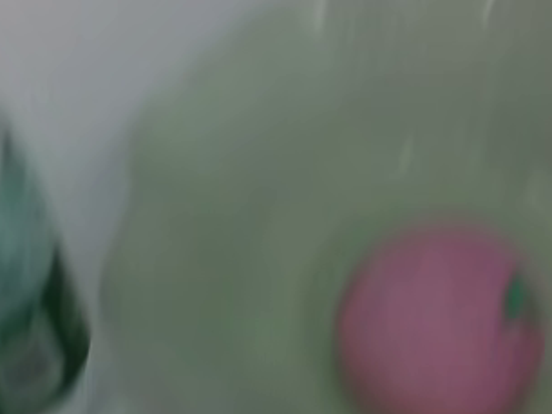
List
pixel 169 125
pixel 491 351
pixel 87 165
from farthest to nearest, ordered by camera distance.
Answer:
pixel 87 165 → pixel 169 125 → pixel 491 351

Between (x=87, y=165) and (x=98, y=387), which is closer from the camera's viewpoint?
(x=98, y=387)

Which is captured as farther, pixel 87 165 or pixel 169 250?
pixel 87 165

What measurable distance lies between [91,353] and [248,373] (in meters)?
0.06

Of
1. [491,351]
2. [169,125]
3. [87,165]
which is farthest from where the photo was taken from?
[87,165]

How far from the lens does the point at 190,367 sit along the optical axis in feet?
1.05

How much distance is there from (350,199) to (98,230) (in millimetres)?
95

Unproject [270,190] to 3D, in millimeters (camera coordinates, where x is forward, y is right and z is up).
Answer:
(395, -2, 6)

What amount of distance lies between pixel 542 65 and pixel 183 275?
15.3 cm

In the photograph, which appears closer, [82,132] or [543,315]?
[543,315]

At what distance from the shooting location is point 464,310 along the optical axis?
31.9 cm

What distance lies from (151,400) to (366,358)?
80 millimetres

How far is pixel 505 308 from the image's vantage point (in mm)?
321

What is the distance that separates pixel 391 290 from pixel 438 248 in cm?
1.8

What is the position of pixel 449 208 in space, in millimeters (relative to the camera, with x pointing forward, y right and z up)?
(401, 62, -1)

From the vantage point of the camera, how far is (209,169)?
0.38 metres

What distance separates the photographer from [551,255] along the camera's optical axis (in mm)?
389

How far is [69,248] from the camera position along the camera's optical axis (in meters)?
0.41

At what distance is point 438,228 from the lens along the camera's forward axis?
0.33 metres

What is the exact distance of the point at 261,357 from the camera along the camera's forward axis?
1.195 feet

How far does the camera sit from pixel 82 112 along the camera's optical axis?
0.45 m

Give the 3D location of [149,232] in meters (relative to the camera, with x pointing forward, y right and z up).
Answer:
(0.346, -0.040, -0.008)

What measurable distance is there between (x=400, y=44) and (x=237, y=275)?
105 mm
